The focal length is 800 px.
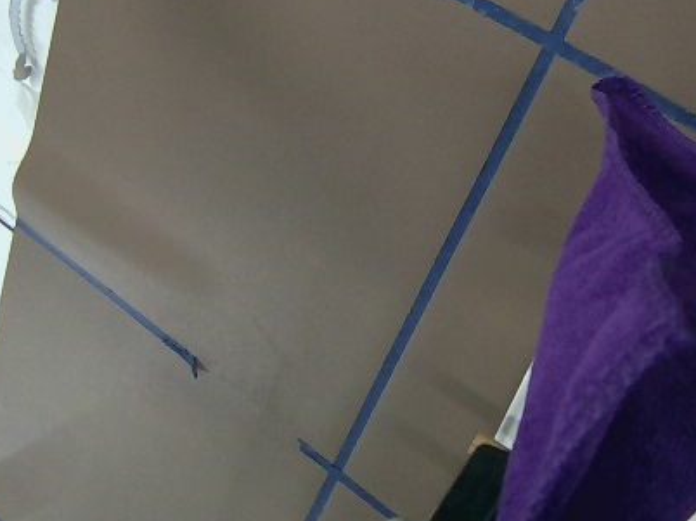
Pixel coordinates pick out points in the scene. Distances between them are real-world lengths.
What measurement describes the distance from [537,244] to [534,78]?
0.364 ft

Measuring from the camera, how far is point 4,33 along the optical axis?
2.978 feet

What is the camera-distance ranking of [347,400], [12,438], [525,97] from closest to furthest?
1. [525,97]
2. [347,400]
3. [12,438]

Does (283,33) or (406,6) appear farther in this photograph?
(283,33)

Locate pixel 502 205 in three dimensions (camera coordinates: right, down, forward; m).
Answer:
(0.105, -0.037, 0.534)

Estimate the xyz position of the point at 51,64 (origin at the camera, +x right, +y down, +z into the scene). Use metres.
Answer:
(-0.262, -0.174, 0.728)

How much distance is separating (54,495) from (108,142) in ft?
1.43

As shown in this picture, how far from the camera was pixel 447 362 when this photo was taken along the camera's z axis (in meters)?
0.60

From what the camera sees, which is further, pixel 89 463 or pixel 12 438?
pixel 12 438

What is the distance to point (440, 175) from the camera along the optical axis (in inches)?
21.74

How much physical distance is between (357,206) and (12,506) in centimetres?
64.0

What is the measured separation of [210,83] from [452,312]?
262 mm

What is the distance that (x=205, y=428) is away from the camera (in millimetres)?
765

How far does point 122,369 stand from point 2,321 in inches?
6.74

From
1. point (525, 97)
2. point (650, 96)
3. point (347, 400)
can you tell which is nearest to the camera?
point (650, 96)

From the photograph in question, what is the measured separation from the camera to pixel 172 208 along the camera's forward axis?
2.301 ft

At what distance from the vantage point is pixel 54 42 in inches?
28.24

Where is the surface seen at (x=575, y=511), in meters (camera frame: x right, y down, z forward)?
(0.053, 0.059, 0.187)

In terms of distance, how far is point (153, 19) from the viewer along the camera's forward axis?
649 mm

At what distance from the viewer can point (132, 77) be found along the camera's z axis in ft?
2.23

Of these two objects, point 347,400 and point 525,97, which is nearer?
point 525,97

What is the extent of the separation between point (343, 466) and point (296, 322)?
13.0 centimetres

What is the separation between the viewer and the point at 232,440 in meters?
0.75
